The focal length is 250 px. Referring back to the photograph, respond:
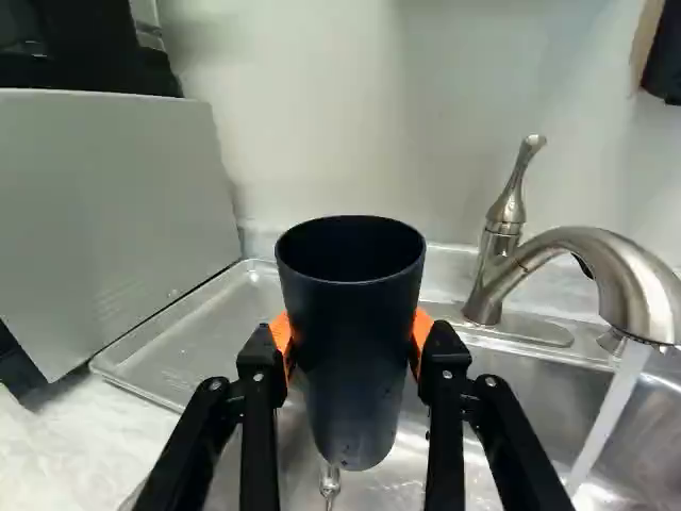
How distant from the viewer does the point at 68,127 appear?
0.26 meters

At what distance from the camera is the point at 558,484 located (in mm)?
80

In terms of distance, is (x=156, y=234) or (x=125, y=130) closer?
(x=125, y=130)

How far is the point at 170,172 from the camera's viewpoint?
0.38m

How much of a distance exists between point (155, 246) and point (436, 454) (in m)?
0.43

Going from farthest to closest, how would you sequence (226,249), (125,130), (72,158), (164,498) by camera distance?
(226,249) → (125,130) → (72,158) → (164,498)

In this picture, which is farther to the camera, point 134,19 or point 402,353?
point 134,19

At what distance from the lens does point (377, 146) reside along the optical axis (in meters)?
0.44

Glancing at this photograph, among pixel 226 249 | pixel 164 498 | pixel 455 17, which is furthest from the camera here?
pixel 226 249

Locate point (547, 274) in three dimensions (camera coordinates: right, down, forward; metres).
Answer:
(0.330, 0.011, 0.424)

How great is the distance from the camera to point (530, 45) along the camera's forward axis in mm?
329

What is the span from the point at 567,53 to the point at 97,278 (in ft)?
2.19

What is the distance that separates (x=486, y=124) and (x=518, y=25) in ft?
0.39

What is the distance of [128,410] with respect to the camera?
28.4 cm

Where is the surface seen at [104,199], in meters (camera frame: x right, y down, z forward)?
(-0.296, -0.082, 0.301)

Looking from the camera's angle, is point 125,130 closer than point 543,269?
Yes

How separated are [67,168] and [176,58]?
363 millimetres

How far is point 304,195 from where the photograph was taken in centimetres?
52.1

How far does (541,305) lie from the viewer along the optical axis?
44.2cm

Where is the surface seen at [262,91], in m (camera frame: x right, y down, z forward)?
(-0.160, -0.318, 0.456)

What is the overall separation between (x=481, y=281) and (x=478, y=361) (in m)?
0.12

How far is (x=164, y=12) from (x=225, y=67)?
0.15m

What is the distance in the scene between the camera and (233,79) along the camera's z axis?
1.513 ft
